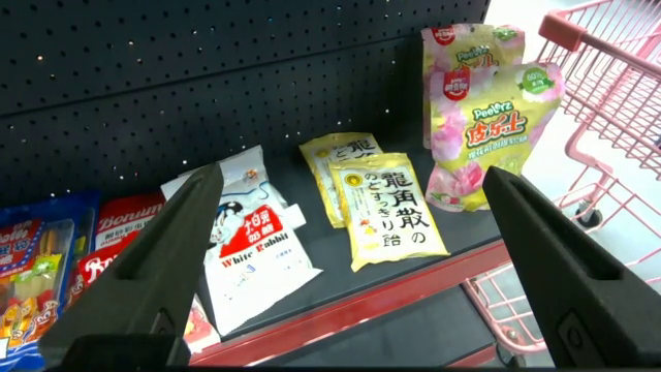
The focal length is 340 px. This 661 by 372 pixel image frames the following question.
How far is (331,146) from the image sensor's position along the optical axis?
1.935 feet

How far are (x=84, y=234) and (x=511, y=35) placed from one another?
703 millimetres

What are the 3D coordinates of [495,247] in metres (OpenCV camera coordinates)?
(0.238, 0.080, 0.489)

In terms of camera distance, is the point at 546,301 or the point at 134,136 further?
the point at 134,136

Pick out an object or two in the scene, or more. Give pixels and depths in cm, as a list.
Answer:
- white candy bag (253, 243): 43.5 cm

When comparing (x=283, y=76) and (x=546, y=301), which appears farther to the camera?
(x=283, y=76)

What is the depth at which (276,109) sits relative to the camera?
541 millimetres

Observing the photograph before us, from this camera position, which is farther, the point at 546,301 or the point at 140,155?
the point at 140,155

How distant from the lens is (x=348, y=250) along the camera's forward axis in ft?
1.536

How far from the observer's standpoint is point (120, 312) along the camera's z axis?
70mm

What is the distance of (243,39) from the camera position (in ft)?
1.486

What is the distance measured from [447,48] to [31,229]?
64.5cm

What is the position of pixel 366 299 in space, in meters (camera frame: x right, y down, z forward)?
(0.046, 0.138, 0.439)

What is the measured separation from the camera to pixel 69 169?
0.483 m

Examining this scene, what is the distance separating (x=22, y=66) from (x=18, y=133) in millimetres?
93

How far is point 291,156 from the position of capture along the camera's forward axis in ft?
1.970

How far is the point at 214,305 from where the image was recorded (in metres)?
0.406

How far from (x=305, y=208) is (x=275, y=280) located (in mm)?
133
